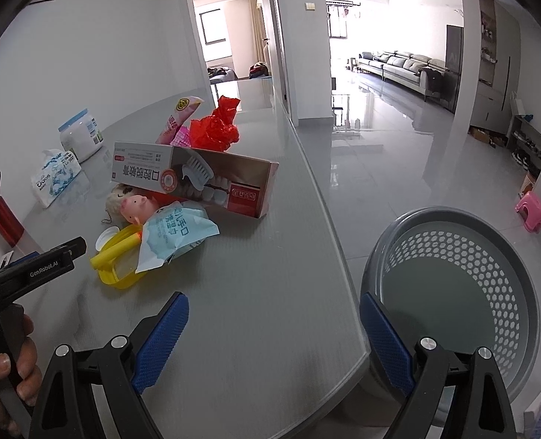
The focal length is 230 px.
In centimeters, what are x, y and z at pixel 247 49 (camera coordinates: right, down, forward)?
(-59.0, -428.0, 448.5)

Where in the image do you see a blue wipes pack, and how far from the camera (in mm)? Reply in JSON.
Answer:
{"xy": [174, 232], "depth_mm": 173}

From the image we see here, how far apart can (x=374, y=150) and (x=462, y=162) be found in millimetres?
988

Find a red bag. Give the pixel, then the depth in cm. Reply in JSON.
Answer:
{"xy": [217, 128], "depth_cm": 23.9}

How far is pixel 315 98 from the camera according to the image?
2073 mm

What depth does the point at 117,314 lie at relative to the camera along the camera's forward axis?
0.169 metres

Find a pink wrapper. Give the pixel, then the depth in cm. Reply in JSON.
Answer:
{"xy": [178, 120], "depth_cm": 24.7}

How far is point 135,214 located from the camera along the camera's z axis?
21.9 centimetres

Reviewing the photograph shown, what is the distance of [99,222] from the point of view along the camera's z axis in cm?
28.0

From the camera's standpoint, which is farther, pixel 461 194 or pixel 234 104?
pixel 461 194

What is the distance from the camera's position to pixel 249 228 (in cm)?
22.5

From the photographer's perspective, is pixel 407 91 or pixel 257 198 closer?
pixel 257 198

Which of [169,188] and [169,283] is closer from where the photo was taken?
[169,283]

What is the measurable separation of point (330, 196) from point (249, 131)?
3.473 ft

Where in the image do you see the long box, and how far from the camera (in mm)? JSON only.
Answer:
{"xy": [195, 178], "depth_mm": 212}

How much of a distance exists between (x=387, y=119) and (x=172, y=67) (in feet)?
7.884

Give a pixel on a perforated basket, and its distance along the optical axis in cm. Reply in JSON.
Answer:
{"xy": [453, 282], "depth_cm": 26.4}

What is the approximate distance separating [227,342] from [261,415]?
60 mm

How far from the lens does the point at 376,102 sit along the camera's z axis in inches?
111.65

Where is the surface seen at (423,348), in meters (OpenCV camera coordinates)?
(0.056, 0.045, 0.059)

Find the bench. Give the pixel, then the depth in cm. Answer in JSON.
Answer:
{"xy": [273, 267], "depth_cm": 18.9}

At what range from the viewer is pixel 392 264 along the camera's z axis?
0.269m

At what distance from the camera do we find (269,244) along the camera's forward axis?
0.680 ft
